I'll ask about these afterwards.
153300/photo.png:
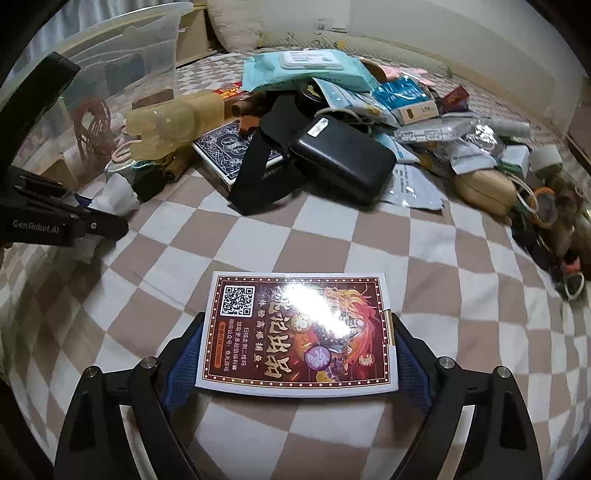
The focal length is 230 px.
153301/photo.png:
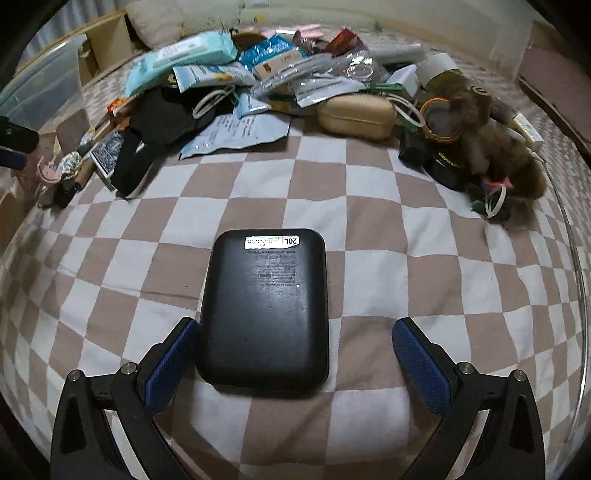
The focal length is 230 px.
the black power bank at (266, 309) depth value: 3.6 inches
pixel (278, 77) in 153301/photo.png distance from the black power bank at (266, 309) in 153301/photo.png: 7.3 inches
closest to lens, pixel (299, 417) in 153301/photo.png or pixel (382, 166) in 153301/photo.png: pixel (299, 417) in 153301/photo.png
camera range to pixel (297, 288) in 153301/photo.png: 3.8 inches
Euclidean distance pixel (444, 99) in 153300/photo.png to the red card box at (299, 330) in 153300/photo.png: 14.8 inches
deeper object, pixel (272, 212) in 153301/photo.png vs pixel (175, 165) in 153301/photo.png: pixel (175, 165) in 153301/photo.png
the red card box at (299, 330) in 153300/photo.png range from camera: 3.7 inches
